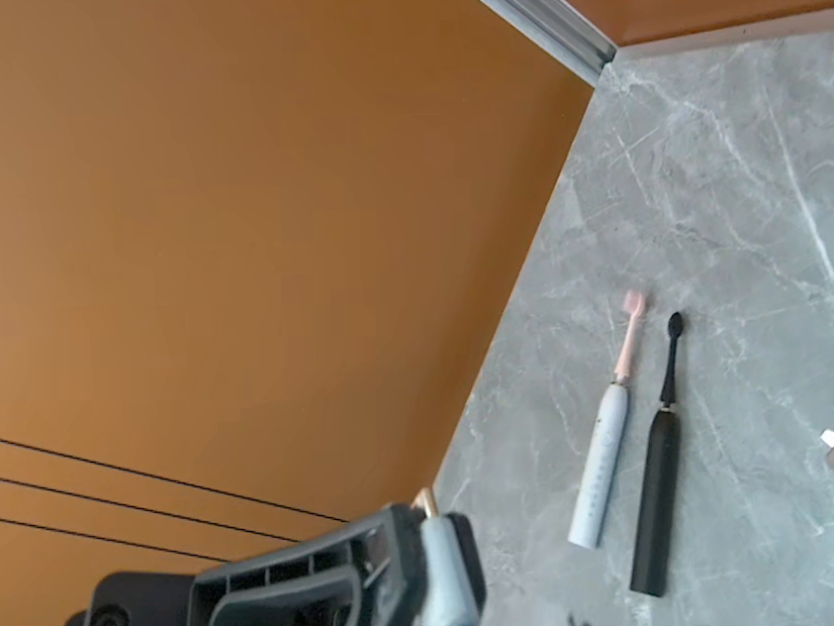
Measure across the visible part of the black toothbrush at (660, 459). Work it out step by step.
Real size: about 21.7 cm
Opposite edges: (647, 593), (676, 312)
Size in pixels = sqrt((676 - 647)^2 + (593 - 312)^2) = 282 px
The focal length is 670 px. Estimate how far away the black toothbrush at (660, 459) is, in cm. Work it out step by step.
Depth = focal length * real size / size in pixels = 670 * 21.7 / 282 = 51.6 cm
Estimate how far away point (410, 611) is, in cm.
10.1
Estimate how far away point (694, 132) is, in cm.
64.9
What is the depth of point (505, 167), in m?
0.82
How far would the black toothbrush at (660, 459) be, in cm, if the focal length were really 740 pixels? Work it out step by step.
Depth = focal length * real size / size in pixels = 740 * 21.7 / 282 = 56.9 cm
